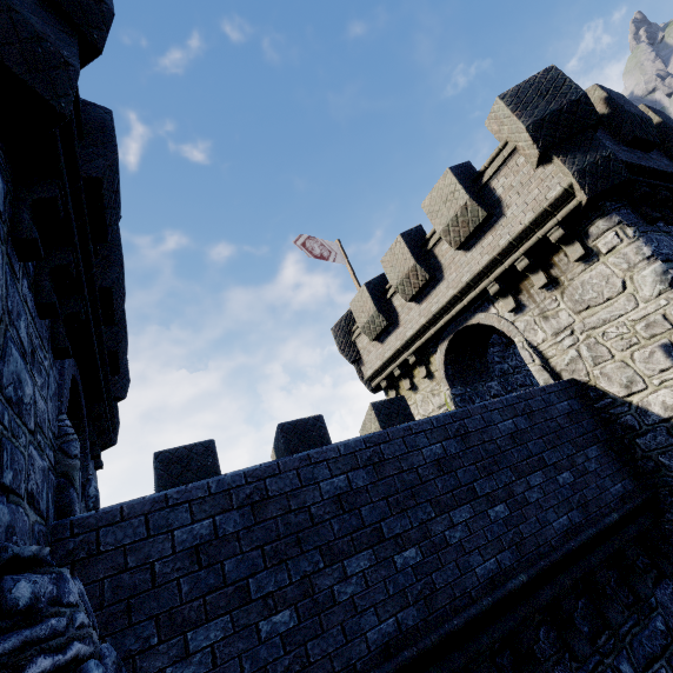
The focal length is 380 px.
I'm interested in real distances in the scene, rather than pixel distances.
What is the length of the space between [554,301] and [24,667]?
10189 millimetres

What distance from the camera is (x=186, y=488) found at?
4.58 metres

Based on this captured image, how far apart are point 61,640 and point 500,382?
15895mm

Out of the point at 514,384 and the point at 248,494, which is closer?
the point at 248,494

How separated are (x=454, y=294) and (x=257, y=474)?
8068 millimetres

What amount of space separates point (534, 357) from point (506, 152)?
5.05 meters

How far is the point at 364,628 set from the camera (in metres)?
4.60

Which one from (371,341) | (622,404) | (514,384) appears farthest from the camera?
(514,384)

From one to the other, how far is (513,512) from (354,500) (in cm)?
283

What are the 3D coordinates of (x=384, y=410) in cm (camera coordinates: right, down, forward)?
(143, 221, 1156)

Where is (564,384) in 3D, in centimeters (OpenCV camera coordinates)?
(508, 105, 863)

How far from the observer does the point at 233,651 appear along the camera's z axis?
4.01m

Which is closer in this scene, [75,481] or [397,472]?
[75,481]

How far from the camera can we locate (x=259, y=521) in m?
4.72

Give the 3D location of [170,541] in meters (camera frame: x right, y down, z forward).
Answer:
(-1.87, 2.29, 4.25)

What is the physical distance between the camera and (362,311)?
46.5 feet

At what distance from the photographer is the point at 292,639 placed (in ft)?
14.0

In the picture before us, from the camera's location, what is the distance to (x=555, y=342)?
921cm

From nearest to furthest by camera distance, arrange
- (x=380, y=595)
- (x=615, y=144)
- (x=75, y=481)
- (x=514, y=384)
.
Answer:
(x=75, y=481)
(x=380, y=595)
(x=615, y=144)
(x=514, y=384)

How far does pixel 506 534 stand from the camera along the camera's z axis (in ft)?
19.8

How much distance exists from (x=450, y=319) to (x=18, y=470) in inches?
413

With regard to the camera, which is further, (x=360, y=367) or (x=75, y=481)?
(x=360, y=367)

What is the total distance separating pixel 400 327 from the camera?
13.2m
